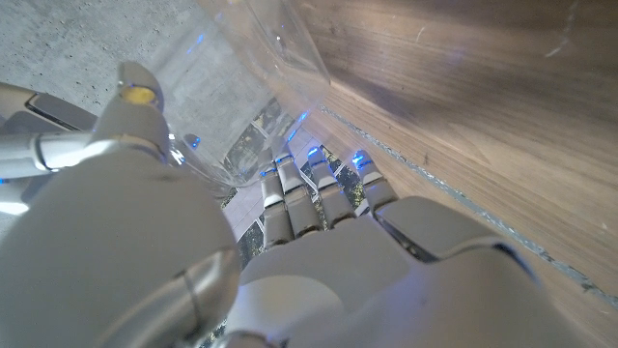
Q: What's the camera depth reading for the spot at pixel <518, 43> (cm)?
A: 8.9 centimetres.
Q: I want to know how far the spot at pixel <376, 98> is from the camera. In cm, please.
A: 21.1 centimetres.
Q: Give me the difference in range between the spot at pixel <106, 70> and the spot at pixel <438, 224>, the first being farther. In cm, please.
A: 55.9 centimetres.
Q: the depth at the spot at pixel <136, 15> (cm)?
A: 60.9 centimetres.
